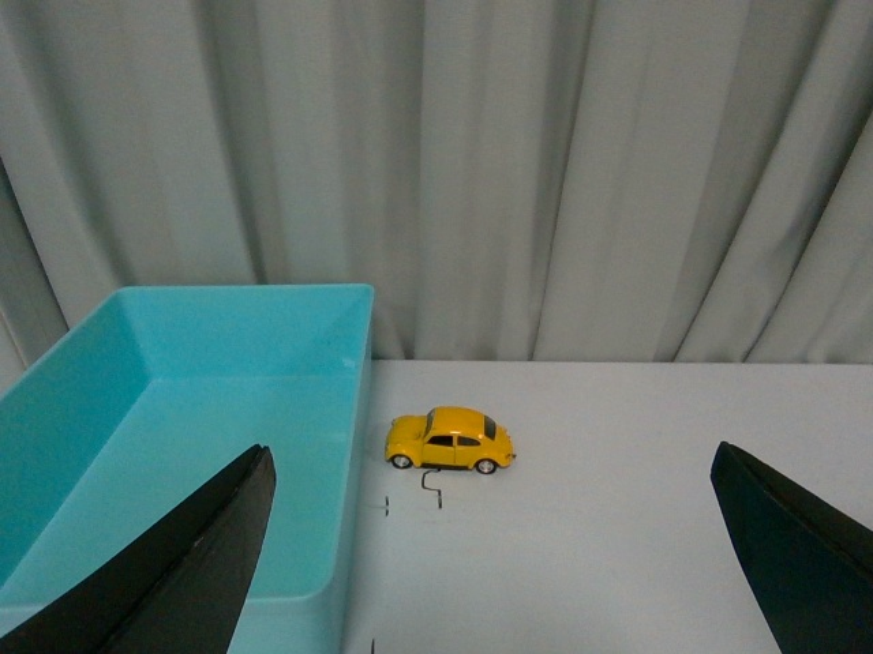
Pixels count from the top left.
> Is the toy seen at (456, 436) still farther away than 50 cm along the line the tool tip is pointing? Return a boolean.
false
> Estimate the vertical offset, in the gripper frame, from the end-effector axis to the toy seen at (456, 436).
down by 21.9 cm
